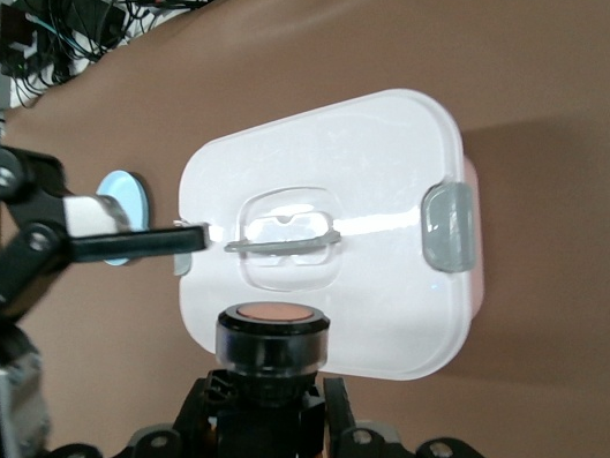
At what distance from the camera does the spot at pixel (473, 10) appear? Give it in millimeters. ~482 millimeters
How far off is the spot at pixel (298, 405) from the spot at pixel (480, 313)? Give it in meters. ~0.386 meters
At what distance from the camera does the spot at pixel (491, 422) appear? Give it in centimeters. ~44.8 centimeters
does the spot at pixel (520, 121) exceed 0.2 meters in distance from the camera Yes
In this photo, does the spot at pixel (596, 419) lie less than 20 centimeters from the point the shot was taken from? No
